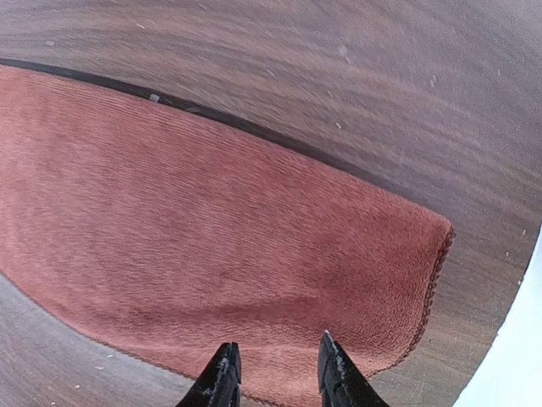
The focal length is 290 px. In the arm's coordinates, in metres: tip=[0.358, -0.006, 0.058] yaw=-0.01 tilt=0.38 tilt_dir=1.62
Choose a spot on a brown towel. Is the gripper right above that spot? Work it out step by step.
Brown towel: at (175, 235)
Spot straight below the gripper: (281, 306)
Gap right in the picture ≈ -0.053 m
Gap up in the picture ≈ 0.037 m
Picture right, in the arm's axes = (cos(yaw), sin(yaw)) = (cos(-0.01), sin(-0.01)) = (1.000, -0.010)
Picture up, in the arm's axes = (-sin(yaw), cos(yaw)) = (0.010, 1.000)
Move = gap right × picture right + gap up × picture up = -0.053 × (1.000, -0.010) + 0.037 × (0.010, 1.000) = (-0.053, 0.038) m
Goal = tip + move = (0.358, -0.006) + (-0.053, 0.038) = (0.305, 0.032) m
Length of the move = √((-0.053)² + 0.038²) = 0.065 m
Lined up (within 0.02 m)? 0.065 ≥ 0.02, so no
